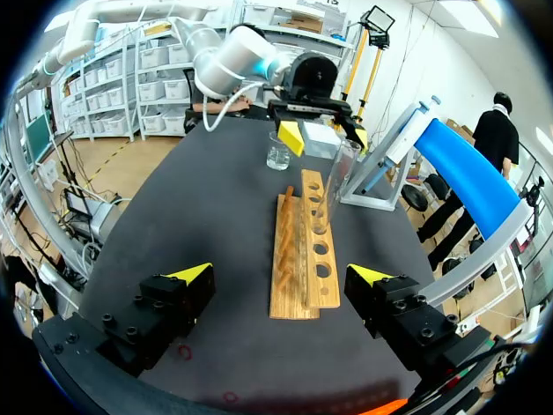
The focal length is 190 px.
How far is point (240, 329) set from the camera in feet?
0.67

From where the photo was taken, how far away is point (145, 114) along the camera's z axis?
1.76m

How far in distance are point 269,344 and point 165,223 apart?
0.875ft

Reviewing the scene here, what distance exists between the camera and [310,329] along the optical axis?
0.22 meters

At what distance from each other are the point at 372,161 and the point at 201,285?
37.4cm

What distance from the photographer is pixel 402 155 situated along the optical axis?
0.825 feet

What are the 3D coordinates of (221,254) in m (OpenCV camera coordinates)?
(-0.088, 0.075, 0.283)

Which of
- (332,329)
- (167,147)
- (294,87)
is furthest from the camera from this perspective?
(167,147)

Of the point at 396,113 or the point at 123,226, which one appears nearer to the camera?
the point at 123,226

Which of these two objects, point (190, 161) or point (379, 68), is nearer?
point (190, 161)

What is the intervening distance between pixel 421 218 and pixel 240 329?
2219mm

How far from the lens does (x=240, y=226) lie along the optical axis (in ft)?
1.08

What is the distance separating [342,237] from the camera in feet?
1.13

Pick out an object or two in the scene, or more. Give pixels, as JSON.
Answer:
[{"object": "beaker", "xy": [277, 153]}]

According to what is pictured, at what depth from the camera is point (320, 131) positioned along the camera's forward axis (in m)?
0.55

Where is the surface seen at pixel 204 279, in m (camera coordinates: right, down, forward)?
(-0.041, 0.042, 0.096)

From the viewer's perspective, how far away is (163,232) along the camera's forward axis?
28.7 centimetres

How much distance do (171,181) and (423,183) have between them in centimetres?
253.3
